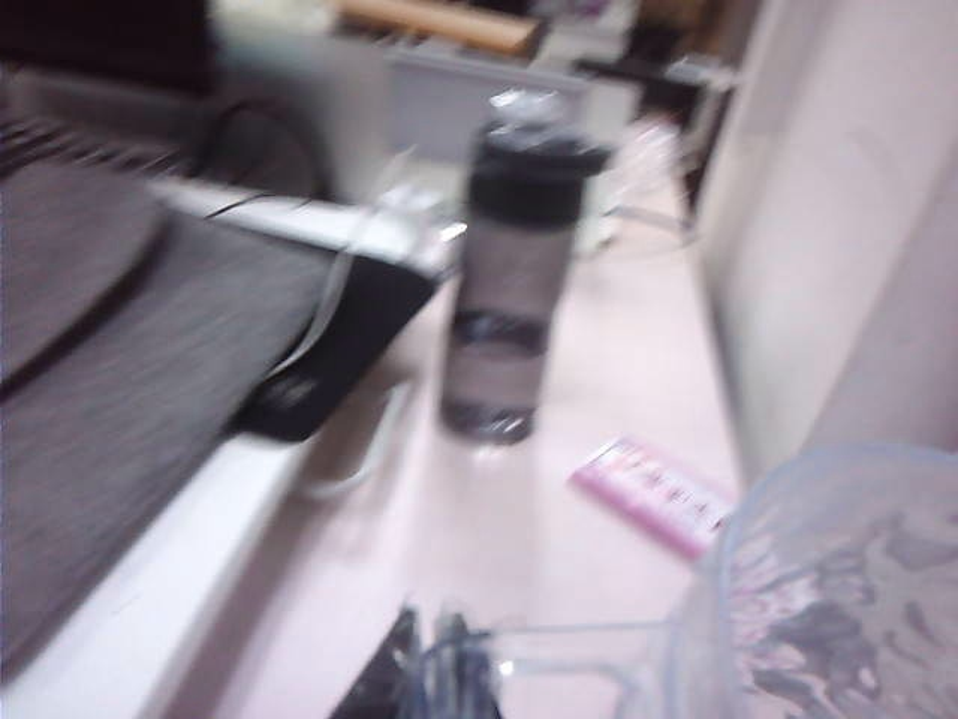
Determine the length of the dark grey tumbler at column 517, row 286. 0.218 metres
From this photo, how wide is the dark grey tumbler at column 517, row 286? 0.064 metres
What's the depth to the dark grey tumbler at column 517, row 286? 0.392 metres
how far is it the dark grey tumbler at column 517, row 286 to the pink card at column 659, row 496 0.154 metres
